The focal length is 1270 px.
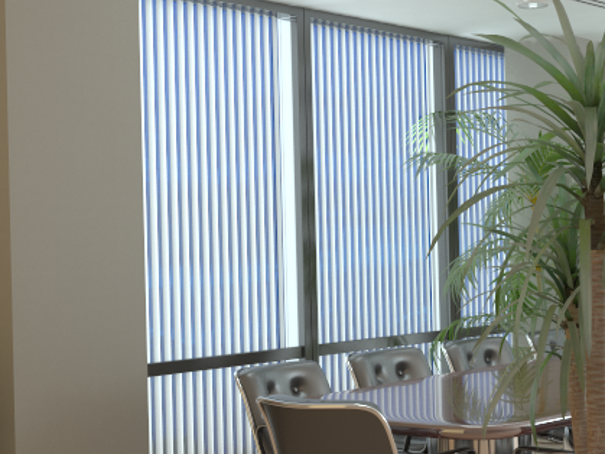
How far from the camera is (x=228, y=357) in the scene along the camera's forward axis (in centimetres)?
802

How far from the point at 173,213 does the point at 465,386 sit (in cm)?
253

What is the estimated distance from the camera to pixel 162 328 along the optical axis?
25.6ft

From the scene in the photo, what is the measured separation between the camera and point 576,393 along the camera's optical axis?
9.67ft

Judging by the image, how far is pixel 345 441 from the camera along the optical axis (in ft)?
15.6

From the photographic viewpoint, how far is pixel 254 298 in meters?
8.33

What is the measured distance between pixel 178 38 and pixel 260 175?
107 centimetres

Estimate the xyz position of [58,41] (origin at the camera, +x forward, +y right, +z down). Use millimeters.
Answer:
(6352, -1179, -903)

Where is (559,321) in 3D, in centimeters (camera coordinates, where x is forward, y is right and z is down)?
(288, 59, 22)

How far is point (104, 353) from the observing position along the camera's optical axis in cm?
650

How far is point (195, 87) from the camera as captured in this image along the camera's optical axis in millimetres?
8067

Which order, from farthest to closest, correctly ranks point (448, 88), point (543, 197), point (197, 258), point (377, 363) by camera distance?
1. point (448, 88)
2. point (197, 258)
3. point (377, 363)
4. point (543, 197)

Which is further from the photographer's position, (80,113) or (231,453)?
(231,453)

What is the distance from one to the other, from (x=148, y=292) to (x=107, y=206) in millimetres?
1273

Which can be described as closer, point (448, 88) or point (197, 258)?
point (197, 258)

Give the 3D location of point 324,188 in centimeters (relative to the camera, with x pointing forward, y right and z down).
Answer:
(884, 15, -26)

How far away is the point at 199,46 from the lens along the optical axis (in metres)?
8.04

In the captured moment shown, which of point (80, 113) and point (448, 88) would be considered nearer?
point (80, 113)

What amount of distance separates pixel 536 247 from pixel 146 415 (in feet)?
13.5

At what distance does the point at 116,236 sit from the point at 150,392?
150 cm

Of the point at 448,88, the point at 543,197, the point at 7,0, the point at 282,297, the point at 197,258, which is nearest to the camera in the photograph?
the point at 543,197

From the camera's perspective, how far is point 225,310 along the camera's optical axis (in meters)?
8.13

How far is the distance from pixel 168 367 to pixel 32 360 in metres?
1.57
